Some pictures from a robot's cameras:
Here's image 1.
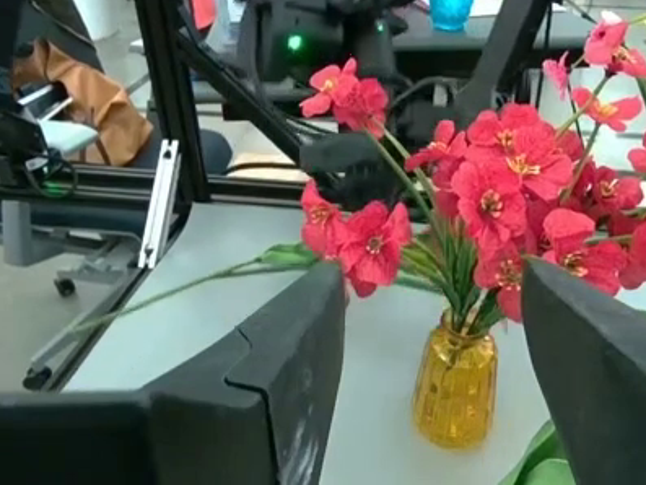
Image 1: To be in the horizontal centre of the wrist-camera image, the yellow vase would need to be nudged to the left.
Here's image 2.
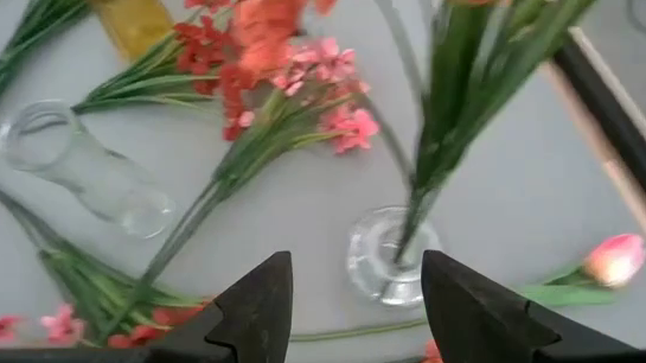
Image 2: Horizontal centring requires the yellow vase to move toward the right.
